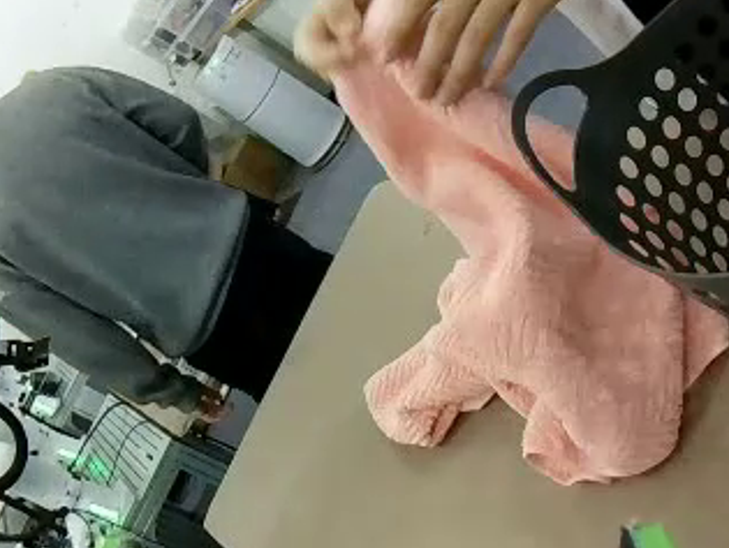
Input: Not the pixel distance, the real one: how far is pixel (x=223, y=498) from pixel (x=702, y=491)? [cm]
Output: About 80.4 cm.
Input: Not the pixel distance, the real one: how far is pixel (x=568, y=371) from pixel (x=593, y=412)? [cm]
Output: About 3.7 cm.
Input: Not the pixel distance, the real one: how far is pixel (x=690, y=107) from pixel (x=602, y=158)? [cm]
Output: About 8.2 cm.
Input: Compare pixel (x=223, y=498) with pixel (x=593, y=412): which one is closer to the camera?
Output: Pixel (x=593, y=412).
